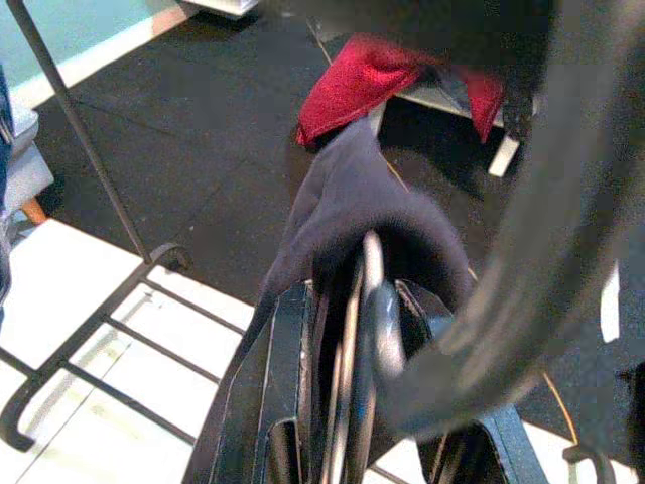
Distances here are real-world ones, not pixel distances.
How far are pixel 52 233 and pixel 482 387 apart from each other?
1.269m

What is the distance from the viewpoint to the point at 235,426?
65 millimetres

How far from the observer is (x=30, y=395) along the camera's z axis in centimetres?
73.5

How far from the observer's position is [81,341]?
0.792 m

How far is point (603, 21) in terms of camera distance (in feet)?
0.217

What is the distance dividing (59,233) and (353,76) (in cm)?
89.3

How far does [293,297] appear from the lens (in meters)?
0.089

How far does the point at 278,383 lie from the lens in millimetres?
69

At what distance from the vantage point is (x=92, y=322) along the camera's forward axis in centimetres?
81.2

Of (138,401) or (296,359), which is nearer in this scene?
(296,359)

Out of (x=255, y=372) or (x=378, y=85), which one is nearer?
(x=255, y=372)

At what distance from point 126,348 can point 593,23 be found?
39.86 inches

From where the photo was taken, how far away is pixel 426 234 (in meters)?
0.099

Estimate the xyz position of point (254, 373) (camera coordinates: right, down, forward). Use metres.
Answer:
(-0.012, 0.024, 0.072)

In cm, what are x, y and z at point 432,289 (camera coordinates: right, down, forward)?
(2.8, 1.3, 10.1)

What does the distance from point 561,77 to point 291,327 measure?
0.065 m

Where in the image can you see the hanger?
(349, 348)

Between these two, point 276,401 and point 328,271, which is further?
point 328,271
